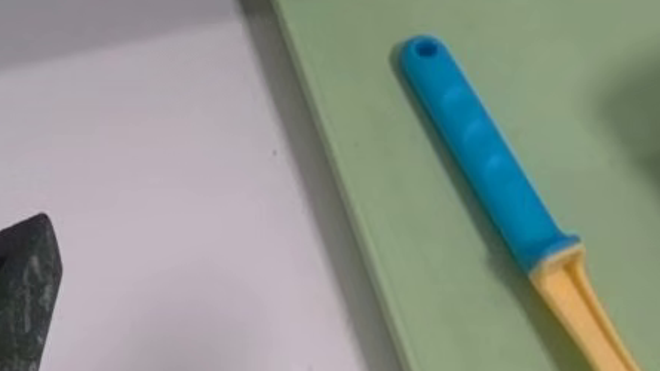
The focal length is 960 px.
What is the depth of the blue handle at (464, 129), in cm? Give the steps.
Actual size ≈ 7.4 cm
Opposite edges: (406, 43), (550, 256)
Apparent size = √((550 - 406)² + (256 - 43)²) = 257 px
Distance from the camera = focal length · actual size / apparent size = 960 · 7.4 / 257 = 27.6 cm
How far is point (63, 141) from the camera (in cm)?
26.2
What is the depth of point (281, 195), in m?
0.265
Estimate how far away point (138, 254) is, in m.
0.254
